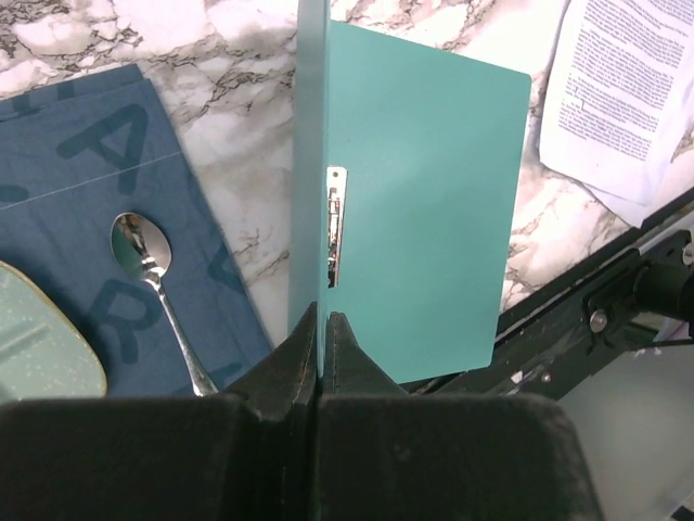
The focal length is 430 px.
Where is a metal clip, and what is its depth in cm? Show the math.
Pixel: (336, 183)
Edge pixels: (336, 166), (336, 284)
Apparent span = 284 - 166 = 118 px
True span: about 9.7 cm
Distance = focal length * true span / apparent span = 430 * 9.7 / 118 = 35.3 cm
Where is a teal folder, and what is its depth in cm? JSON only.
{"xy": [423, 124], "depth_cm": 36.0}
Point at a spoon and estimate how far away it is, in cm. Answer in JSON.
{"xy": [141, 249], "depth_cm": 28.9}
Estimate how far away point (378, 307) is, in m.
0.39
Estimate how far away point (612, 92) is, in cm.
45.8
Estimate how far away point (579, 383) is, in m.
0.54
